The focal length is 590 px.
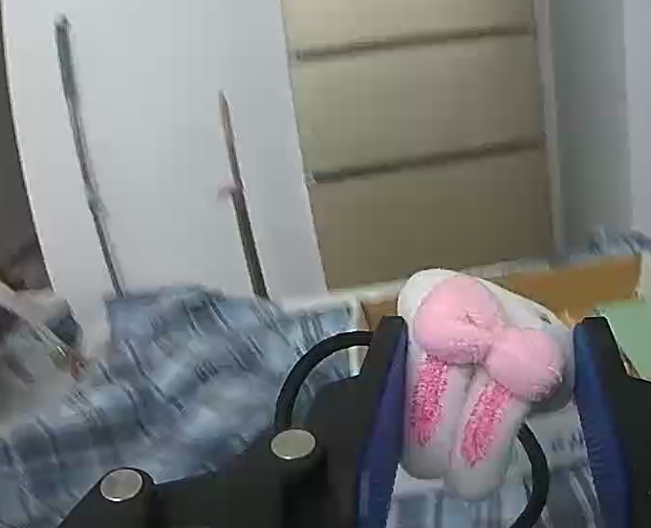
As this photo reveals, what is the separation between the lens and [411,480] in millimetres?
292

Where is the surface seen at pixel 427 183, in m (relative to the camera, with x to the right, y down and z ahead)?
(0.210, -0.166, 1.193)

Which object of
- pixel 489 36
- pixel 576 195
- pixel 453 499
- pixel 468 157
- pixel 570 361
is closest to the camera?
pixel 570 361

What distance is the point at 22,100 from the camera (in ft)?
5.27

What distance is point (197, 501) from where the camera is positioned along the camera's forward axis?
82 mm

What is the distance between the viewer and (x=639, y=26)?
1.15m

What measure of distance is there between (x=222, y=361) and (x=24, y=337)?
17.1cm

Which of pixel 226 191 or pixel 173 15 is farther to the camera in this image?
pixel 173 15

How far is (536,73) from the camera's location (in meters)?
1.12

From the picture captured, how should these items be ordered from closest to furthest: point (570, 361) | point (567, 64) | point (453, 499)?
point (570, 361)
point (453, 499)
point (567, 64)

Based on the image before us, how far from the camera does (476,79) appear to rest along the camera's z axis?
1.12m

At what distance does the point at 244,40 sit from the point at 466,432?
161.1 cm

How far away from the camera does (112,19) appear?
1.53 meters

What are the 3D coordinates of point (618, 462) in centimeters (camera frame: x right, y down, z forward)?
(4.1, 3.1, 7.7)

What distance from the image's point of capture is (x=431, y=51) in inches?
43.38

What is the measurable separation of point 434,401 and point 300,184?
161.6 cm

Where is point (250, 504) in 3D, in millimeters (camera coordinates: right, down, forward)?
(-12, 33, 77)

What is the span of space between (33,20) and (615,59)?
65.39 inches

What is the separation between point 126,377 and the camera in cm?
40.9

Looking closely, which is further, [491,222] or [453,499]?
[491,222]

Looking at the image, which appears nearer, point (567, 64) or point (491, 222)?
point (491, 222)

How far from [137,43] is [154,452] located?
4.883ft

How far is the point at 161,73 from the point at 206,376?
1381 mm
